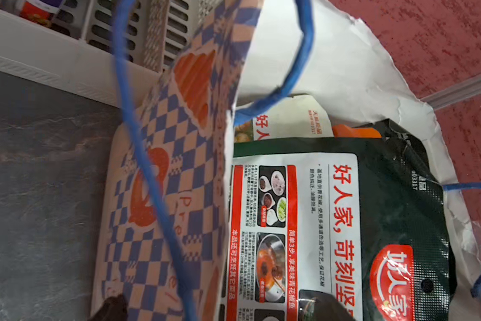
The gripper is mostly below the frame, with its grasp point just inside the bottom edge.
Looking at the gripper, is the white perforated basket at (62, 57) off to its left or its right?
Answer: Left
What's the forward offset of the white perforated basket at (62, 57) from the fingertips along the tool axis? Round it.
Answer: 9 in
